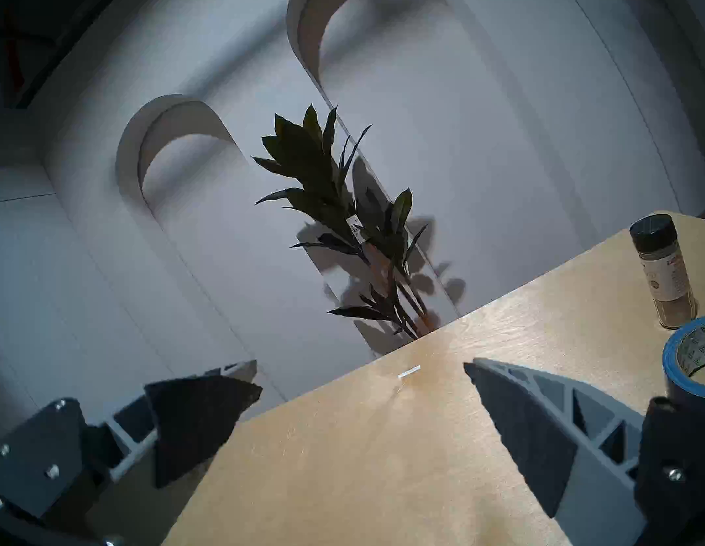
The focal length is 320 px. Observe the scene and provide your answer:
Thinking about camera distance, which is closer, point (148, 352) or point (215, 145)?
point (215, 145)

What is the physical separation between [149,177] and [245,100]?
866mm

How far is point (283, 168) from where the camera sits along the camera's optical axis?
1266mm

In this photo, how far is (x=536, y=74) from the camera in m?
1.285

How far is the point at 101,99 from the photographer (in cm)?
162.1

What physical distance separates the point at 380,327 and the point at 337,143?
0.958 metres

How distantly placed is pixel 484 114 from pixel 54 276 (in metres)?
2.473

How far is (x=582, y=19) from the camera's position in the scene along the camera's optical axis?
1.168 m

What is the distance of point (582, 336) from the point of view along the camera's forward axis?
0.357 meters

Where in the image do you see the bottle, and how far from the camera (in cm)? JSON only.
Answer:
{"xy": [664, 272], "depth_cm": 25.2}

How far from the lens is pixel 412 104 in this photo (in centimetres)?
158.1

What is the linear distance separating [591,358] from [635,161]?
159.8cm

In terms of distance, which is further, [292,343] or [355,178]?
[292,343]

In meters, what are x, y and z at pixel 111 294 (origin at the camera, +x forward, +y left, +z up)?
(1.862, 1.499, -0.134)

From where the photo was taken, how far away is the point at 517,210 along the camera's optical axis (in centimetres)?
162.2

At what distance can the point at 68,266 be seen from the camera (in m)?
1.661

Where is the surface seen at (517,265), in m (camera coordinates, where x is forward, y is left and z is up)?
(1.693, -0.911, 0.042)

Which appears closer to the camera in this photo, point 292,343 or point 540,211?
point 540,211

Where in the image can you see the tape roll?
(702,391)
